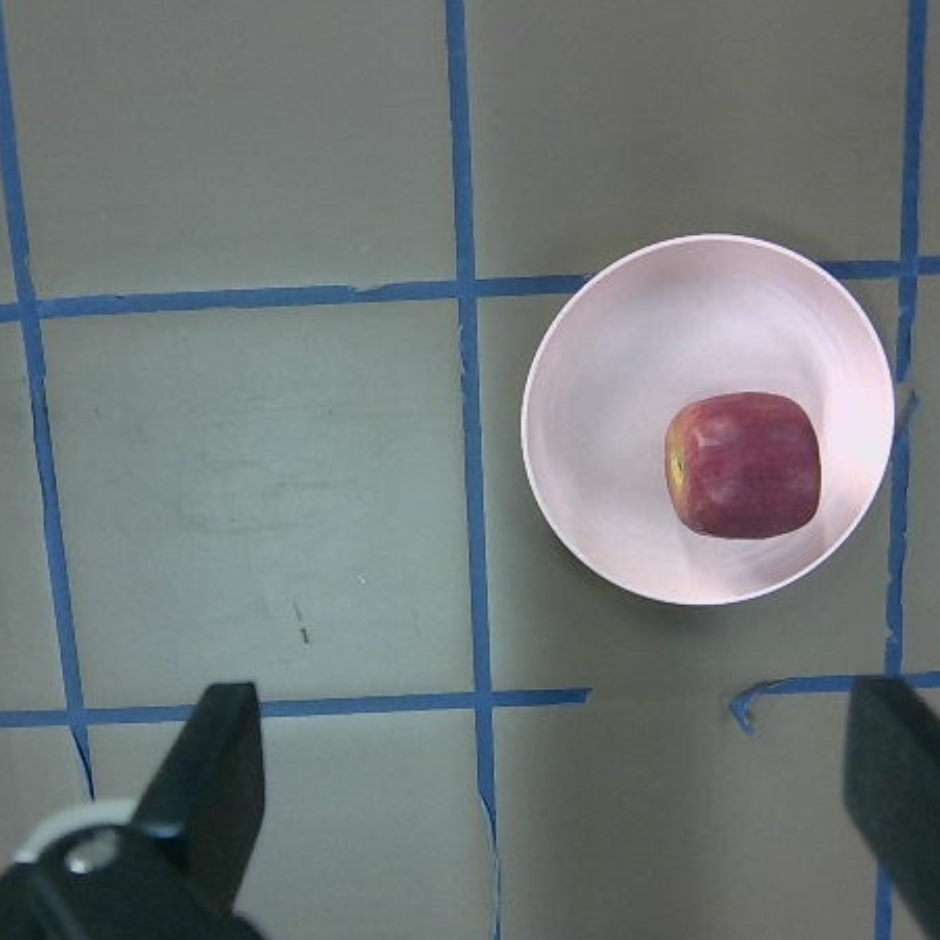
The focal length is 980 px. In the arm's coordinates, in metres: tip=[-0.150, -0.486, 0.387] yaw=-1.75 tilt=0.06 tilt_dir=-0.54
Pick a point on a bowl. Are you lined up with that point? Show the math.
Bowl: at (699, 315)
Going straight down, the gripper lands at: (504, 433)
Error right in the image ≈ 0.105 m
Error up in the image ≈ 0.063 m
Image right, in the arm's axes = (cos(yaw), sin(yaw)) = (cos(-1.75), sin(-1.75)) = (-0.178, -0.984)
Image up, in the arm's axes = (-sin(yaw), cos(yaw)) = (0.984, -0.178)
Move = error right × image right + error up × image up = 0.105 × (-0.178, -0.984) + 0.063 × (0.984, -0.178) = (0.043, -0.115) m
Target = tip + move = (-0.150, -0.486) + (0.043, -0.115) = (-0.107, -0.601) m
Length of the move = √(0.043² + (-0.115)²) = 0.123 m
Lined up (within 0.02 m)? 0.123 ≥ 0.02, so no
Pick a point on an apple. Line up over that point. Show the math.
Apple: at (740, 451)
Going straight down, the gripper lands at: (504, 433)
Error right in the image ≈ 0.111 m
Error up in the image ≈ -0.001 m
Image right, in the arm's axes = (cos(yaw), sin(yaw)) = (cos(-1.75), sin(-1.75)) = (-0.178, -0.984)
Image up, in the arm's axes = (-sin(yaw), cos(yaw)) = (0.984, -0.178)
Move = error right × image right + error up × image up = 0.111 × (-0.178, -0.984) + (-0.001) × (0.984, -0.178) = (-0.021, -0.109) m
Target = tip + move = (-0.150, -0.486) + (-0.021, -0.109) = (-0.171, -0.595) m
Length of the move = √((-0.021)² + (-0.109)²) = 0.111 m
Lined up before the move (within 0.02 m)? 0.111 ≥ 0.02, so no
